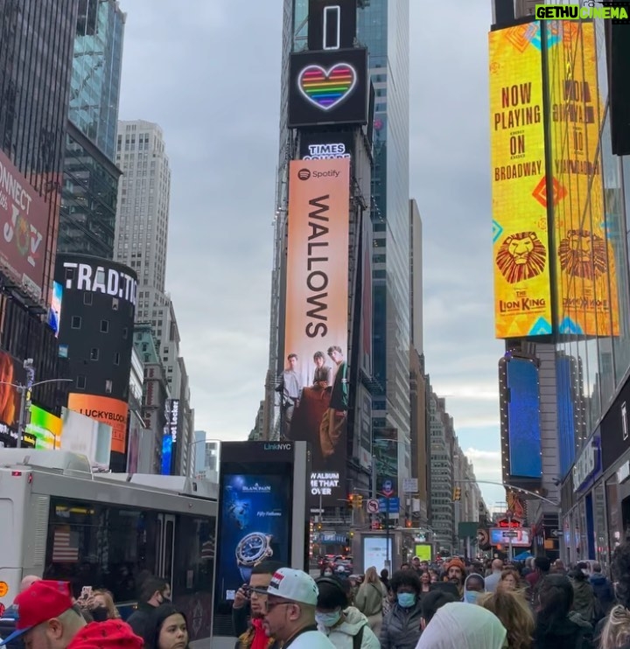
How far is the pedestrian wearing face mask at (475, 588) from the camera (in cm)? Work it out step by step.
Edge pixels: (473, 572), (473, 604)
Physical size ≈ 34.2 cm
Size in pixels = 604 - 572 = 32 px
Focal length ≈ 880 px
Depth = focal length * physical size / size in pixels = 880 * 34.2 / 32 = 940.5 cm
